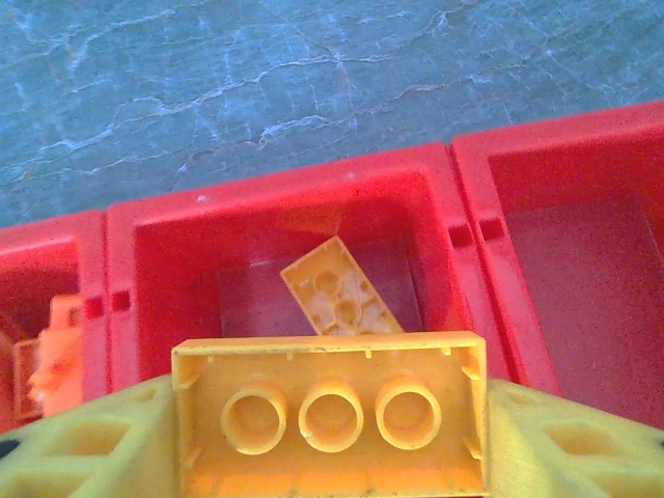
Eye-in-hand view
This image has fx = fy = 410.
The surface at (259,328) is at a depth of 20 cm.
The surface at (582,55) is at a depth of 23 cm.
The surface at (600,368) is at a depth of 19 cm.
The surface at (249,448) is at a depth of 8 cm.
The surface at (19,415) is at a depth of 17 cm.
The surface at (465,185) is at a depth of 13 cm.
